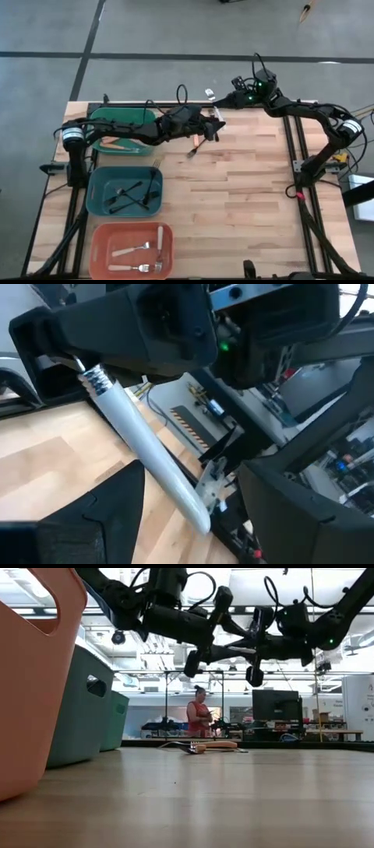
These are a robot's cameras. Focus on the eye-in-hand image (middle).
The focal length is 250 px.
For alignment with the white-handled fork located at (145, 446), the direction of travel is left.
